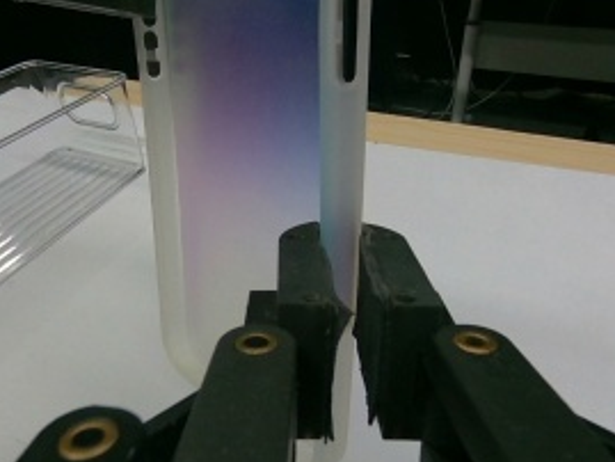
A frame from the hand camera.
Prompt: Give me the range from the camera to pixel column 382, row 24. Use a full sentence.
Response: Measured from the camera, pixel column 382, row 24 is 1.621 m away.

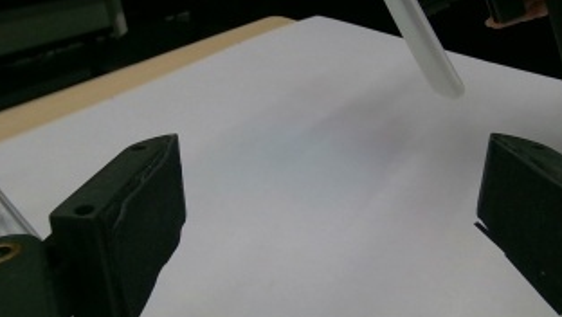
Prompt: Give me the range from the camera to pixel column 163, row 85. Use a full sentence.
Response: Measured from the camera, pixel column 163, row 85 is 0.470 m away.

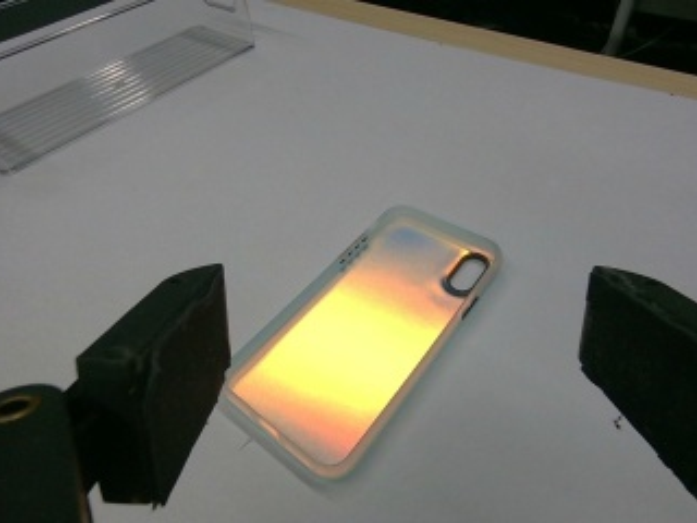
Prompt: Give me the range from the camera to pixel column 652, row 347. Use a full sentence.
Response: Measured from the camera, pixel column 652, row 347 is 0.074 m away.

